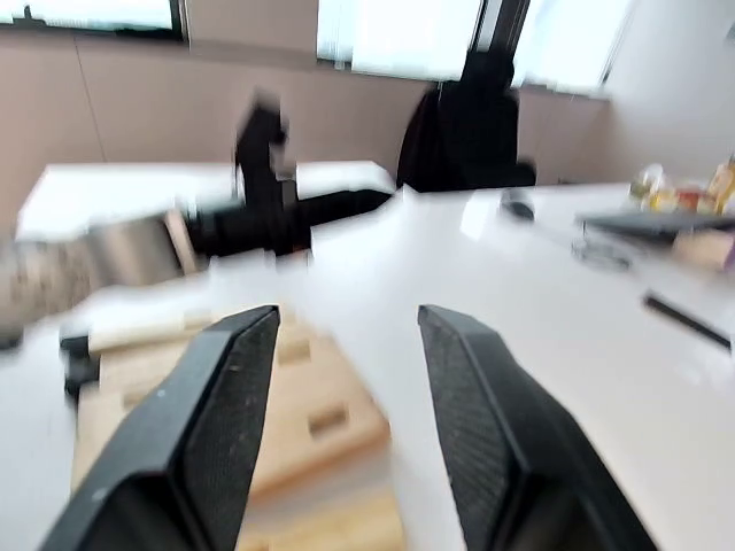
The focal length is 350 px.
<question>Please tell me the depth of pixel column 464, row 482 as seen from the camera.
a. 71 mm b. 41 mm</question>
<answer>a.</answer>
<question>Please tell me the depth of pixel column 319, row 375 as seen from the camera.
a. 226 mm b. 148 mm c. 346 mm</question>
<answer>c.</answer>
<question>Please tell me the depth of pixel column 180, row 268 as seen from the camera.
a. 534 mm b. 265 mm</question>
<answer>b.</answer>
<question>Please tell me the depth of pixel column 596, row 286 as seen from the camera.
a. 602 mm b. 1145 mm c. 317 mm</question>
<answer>a.</answer>
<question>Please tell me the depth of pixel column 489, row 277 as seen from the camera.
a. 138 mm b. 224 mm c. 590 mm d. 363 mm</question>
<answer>c.</answer>
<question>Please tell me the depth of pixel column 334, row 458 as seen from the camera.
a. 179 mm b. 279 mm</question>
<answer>b.</answer>
